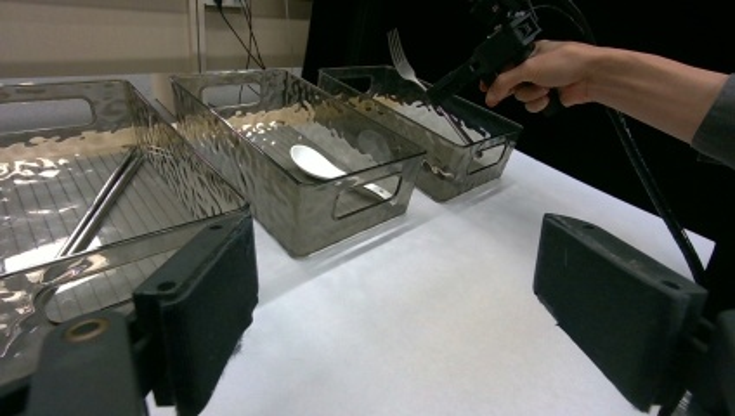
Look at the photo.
Is point (x=481, y=54) at less than 20 centimetres from the camera? Answer: no
distance camera point (x=389, y=221)
I need it in cm. A rough figure will do. Answer: 40 centimetres
Point (x=481, y=54) and point (x=236, y=141): distance in cm? A rough figure will do. Answer: 27 centimetres
What's the depth of point (x=158, y=259) in this frame in cm? A rough figure will do. Answer: 29 centimetres
Tell me if point (x=271, y=273) is beyond 20 centimetres from the camera. Answer: yes
How far would I have to move to get from point (x=389, y=221) to point (x=139, y=42) in a straight line in cm? A rough figure will do. Answer: 142 centimetres
What depth does the camera see point (x=139, y=42) at in cm? A rough figure will do. Answer: 135 centimetres
What distance is there between point (x=271, y=273) and point (x=444, y=221) in cm? A rough figure will do. Answer: 20 centimetres
